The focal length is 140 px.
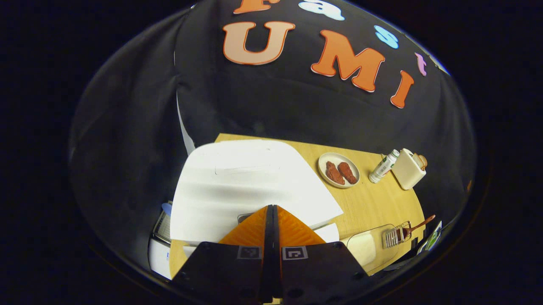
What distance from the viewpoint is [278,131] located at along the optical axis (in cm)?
73.0

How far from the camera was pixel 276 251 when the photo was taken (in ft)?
0.215

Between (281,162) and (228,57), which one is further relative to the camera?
(228,57)

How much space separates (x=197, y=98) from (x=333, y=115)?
0.752 m

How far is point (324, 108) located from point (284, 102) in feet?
0.660

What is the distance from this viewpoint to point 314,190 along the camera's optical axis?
0.630ft

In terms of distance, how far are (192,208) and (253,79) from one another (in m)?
0.615

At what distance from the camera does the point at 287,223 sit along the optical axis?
0.106 m

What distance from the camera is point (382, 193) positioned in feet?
1.383

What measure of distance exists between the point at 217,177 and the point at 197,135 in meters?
0.771

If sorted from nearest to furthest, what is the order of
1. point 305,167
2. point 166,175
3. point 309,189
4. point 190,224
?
1. point 190,224
2. point 309,189
3. point 305,167
4. point 166,175

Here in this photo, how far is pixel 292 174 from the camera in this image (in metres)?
0.218

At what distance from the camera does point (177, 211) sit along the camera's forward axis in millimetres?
127

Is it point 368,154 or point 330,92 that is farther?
point 368,154

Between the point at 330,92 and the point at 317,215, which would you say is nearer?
the point at 317,215

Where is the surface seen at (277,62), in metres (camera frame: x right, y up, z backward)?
(0.023, 0.447, -0.463)

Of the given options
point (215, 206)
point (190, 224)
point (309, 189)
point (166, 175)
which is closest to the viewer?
point (190, 224)

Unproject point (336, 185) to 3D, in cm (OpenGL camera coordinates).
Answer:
(23.3, -13.3, -44.0)

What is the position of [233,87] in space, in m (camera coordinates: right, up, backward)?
(-0.187, 0.368, -0.578)

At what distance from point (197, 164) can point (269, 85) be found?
52.2 centimetres

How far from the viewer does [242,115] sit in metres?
0.691

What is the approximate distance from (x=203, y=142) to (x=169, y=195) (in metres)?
0.507

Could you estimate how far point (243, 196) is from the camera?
0.562 ft
